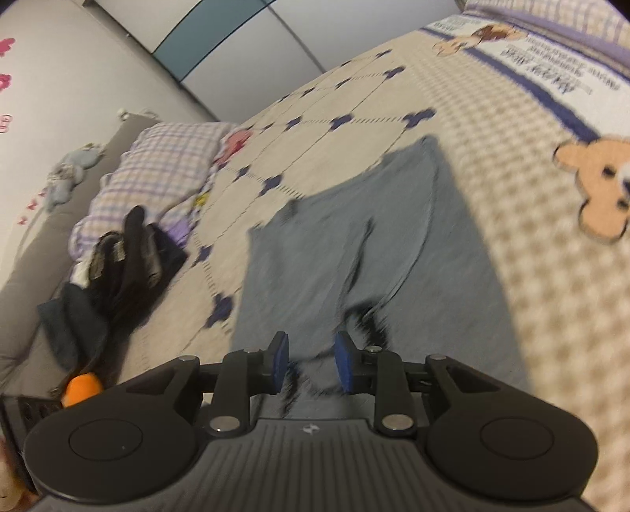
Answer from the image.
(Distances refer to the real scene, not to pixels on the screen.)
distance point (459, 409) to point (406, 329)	0.162 meters
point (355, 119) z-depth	0.530 meters
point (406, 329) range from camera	0.212 meters
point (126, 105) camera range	1.170 meters
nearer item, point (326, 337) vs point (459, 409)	point (459, 409)
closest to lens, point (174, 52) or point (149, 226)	point (149, 226)
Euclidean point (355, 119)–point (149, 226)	0.570 meters
